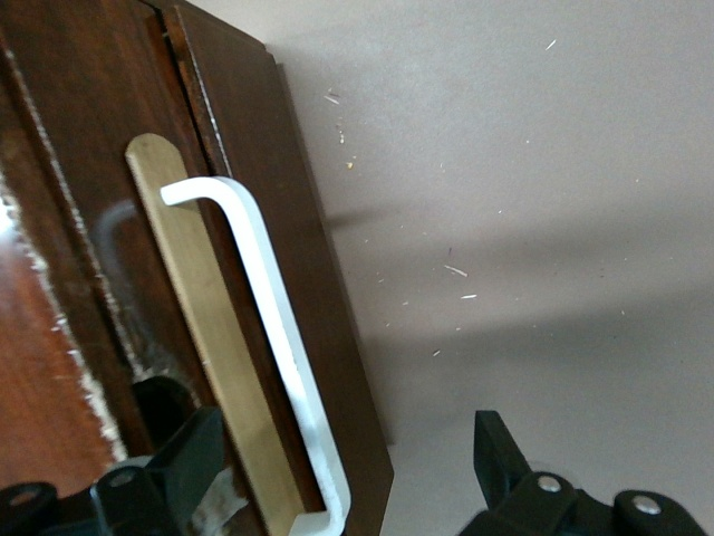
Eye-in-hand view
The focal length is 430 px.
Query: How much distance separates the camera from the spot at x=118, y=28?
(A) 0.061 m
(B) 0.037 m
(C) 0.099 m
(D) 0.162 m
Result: D
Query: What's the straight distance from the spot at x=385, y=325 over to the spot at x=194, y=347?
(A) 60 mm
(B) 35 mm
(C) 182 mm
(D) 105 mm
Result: C
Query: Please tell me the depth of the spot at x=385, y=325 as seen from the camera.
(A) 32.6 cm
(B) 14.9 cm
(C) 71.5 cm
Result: A
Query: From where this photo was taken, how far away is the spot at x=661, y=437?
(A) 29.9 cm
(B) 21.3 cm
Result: A
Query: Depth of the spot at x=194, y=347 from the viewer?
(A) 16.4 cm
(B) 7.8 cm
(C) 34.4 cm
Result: A
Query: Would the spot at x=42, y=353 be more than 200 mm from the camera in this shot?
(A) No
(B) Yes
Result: A
